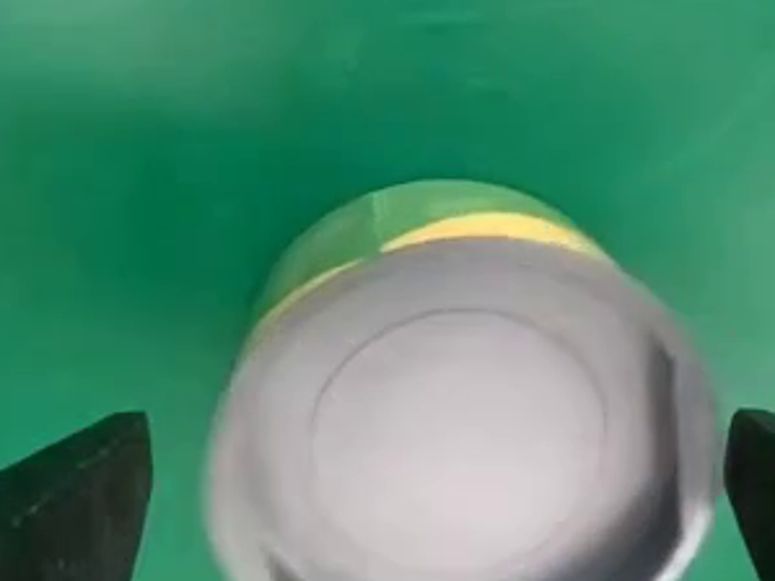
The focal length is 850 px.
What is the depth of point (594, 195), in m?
0.126
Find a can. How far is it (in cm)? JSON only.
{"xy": [462, 473], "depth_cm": 11.2}
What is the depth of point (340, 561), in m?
0.114
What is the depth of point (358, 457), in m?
0.112
